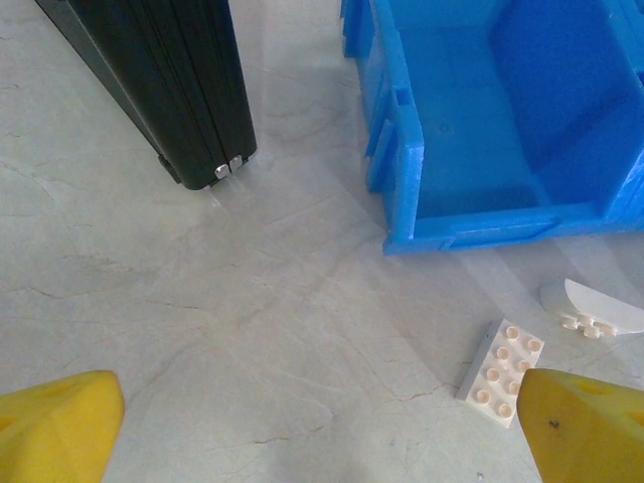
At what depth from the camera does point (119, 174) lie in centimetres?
31.7

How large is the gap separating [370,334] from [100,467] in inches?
8.58

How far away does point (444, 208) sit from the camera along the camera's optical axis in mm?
314

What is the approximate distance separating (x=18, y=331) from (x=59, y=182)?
0.117m

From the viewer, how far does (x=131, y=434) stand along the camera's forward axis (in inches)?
10.21

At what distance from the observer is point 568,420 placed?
0.251ft

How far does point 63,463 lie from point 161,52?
17.0 centimetres

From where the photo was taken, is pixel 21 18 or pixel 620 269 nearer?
pixel 620 269

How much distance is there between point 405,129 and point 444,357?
167 millimetres

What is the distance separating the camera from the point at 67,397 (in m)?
0.075

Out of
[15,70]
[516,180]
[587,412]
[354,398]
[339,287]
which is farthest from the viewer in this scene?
[15,70]

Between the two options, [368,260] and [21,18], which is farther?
[21,18]

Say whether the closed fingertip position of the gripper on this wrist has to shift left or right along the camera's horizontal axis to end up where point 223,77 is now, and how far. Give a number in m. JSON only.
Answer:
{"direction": "left", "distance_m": 0.052}

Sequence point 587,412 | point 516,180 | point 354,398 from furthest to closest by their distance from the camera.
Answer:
point 516,180
point 354,398
point 587,412

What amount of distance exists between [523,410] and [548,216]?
202 millimetres

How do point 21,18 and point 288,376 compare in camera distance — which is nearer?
point 288,376

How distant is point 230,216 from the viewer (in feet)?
1.014

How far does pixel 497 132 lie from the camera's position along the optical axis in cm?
33.7

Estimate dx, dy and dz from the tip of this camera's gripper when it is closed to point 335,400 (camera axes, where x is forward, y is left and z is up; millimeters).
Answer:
(177, -12, -73)

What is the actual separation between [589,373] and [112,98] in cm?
43.7

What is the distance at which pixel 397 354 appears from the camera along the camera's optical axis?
28.1 cm

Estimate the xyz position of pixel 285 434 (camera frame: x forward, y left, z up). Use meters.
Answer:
(0.263, 0.021, -0.128)

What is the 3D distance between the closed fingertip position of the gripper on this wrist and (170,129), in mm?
184

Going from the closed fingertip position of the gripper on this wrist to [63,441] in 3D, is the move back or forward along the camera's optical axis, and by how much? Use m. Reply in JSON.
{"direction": "back", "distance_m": 0.019}

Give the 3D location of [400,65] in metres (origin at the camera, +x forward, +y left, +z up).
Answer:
(0.220, -0.047, 0.099)

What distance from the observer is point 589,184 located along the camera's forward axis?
25.8cm

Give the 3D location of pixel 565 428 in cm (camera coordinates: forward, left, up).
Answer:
(7.7, -4.9, -3.7)
